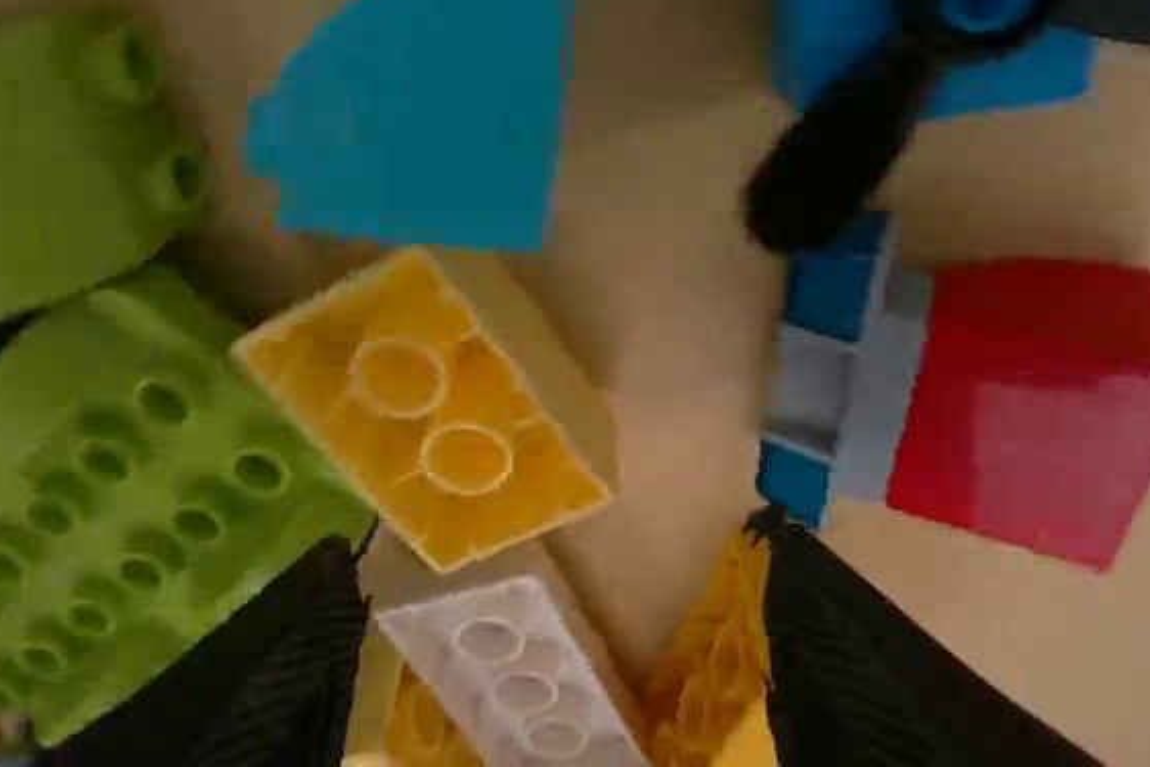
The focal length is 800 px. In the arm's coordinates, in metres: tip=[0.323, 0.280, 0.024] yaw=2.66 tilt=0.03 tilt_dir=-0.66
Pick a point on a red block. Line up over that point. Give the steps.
Red block: pixel (1034, 410)
Going straight down, the gripper lands at: (567, 454)
Error right in the image ~ 0.062 m
Error up in the image ~ 0.012 m
Image right, in the arm's axes = (cos(yaw), sin(yaw)) = (cos(2.66), sin(2.66)) = (-0.886, 0.463)
Image up, in the arm's axes = (-sin(yaw), cos(yaw)) = (-0.463, -0.886)
Move = error right * image right + error up * image up = 0.062 * (-0.886, 0.463) + 0.012 * (-0.463, -0.886) = (-0.060, 0.018) m
New position = tip + move = (0.323, 0.280) + (-0.060, 0.018) = (0.263, 0.298) m
Distance to move = sqrt((-0.060)**2 + 0.018**2) = 0.063 m
Lined up already (within 0.02 m)? 0.063 >= 0.02, so no
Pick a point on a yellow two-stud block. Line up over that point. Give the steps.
Yellow two-stud block: pixel (465, 424)
Going straight down, the gripper lands at: (567, 454)
Error right in the image ~ -0.014 m
Error up in the image ~ 0.006 m
Image right, in the arm's axes = (cos(yaw), sin(yaw)) = (cos(2.66), sin(2.66)) = (-0.886, 0.463)
Image up, in the arm's axes = (-sin(yaw), cos(yaw)) = (-0.463, -0.886)
Move = error right * image right + error up * image up = -0.014 * (-0.886, 0.463) + 0.006 * (-0.463, -0.886) = (0.010, -0.012) m
New position = tip + move = (0.323, 0.280) + (0.010, -0.012) = (0.333, 0.268) m
Distance to move = sqrt(0.010**2 + (-0.012)**2) = 0.016 m
Lined up already (within 0.02 m)? 0.016 < 0.02, so yes
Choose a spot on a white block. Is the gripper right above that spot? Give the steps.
White block: pixel (512, 655)
Going straight down, the gripper lands at: (567, 454)
Error right in the image ~ -0.010 m
Error up in the image ~ -0.056 m
Image right, in the arm's axes = (cos(yaw), sin(yaw)) = (cos(2.66), sin(2.66)) = (-0.886, 0.463)
Image up, in the arm's axes = (-sin(yaw), cos(yaw)) = (-0.463, -0.886)
Move = error right * image right + error up * image up = -0.010 * (-0.886, 0.463) + (-0.056) * (-0.463, -0.886) = (0.035, 0.045) m
New position = tip + move = (0.323, 0.280) + (0.035, 0.045) = (0.358, 0.325) m
Distance to move = sqrt(0.035**2 + 0.045**2) = 0.057 m
Lined up (within 0.02 m)? 0.057 >= 0.02, so no
